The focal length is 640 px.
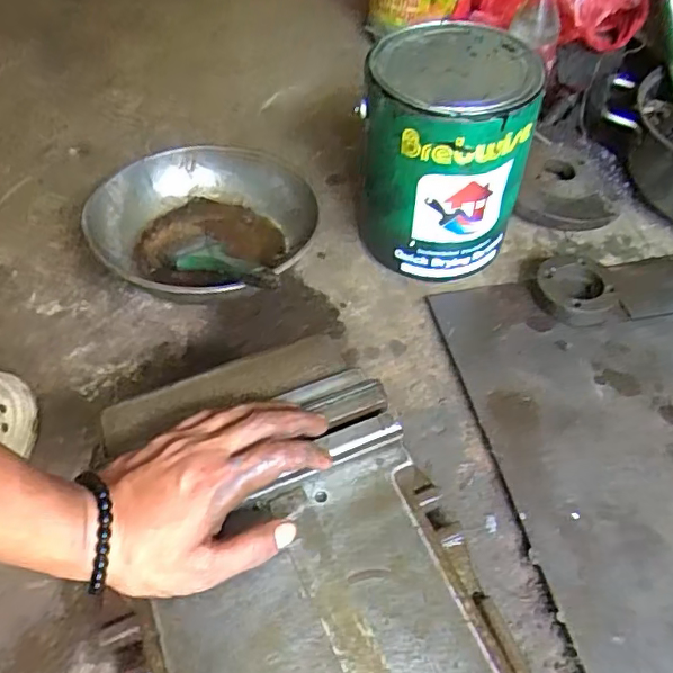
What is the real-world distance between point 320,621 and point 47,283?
1.772 feet

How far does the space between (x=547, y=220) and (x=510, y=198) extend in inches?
4.68

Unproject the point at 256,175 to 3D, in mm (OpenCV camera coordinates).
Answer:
(-97, -194, 766)

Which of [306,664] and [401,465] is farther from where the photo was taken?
[401,465]

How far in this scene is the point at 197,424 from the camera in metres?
0.391

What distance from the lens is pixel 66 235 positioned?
2.531 ft

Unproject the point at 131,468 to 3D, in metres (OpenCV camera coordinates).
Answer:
(-0.118, 0.076, 0.367)

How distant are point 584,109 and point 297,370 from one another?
0.553m

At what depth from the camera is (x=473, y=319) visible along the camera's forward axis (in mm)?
646

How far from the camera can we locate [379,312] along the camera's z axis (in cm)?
67.0

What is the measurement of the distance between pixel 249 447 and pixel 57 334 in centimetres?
39.0

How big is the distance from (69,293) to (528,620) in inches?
22.21

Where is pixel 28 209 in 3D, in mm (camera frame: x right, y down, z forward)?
(-399, -164, 826)

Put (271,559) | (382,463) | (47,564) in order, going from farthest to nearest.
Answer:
1. (382,463)
2. (271,559)
3. (47,564)

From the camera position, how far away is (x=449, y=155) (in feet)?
1.815

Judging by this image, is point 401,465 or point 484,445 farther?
point 484,445

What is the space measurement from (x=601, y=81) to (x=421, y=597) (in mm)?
669

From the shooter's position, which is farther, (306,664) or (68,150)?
(68,150)

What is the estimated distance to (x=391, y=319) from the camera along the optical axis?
0.661 m

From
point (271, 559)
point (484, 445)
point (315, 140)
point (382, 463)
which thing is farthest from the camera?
point (315, 140)

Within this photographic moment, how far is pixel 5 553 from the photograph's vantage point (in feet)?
1.017

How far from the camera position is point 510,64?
581 mm

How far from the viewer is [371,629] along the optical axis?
34.8 centimetres
